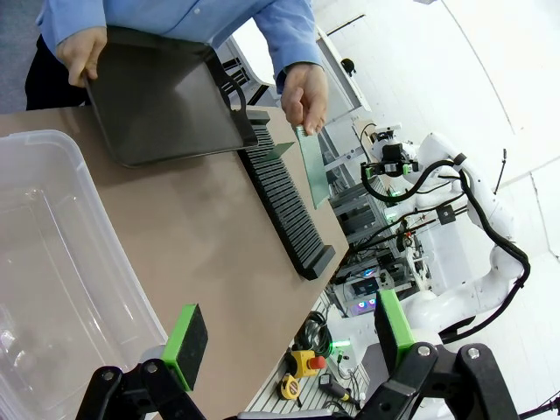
<question>is the spot at (61,393) nearer to camera compared to the spot at (443,230)</question>
<answer>Yes</answer>
<question>is the spot at (398,274) nearer to camera compared to the spot at (405,22)</question>
<answer>Yes</answer>
<question>is the spot at (283,145) nearer to camera compared to the spot at (360,290)</question>
<answer>Yes</answer>
<question>depth of the spot at (270,384)
Reply in plain English.</question>
<answer>The z-distance from the camera to the spot at (270,384) is 0.75 meters.</answer>
<question>how far the spot at (270,384) from the spot at (398,274)
Reply in plain English.</question>
<answer>Going straight from the spot at (270,384) to the spot at (398,274) covers 2.20 meters.</answer>
<question>Distance from the spot at (360,290) to the spot at (283,145)? Reply in plain English.</question>
<answer>The actual distance between the spot at (283,145) and the spot at (360,290) is close to 2.34 meters.</answer>
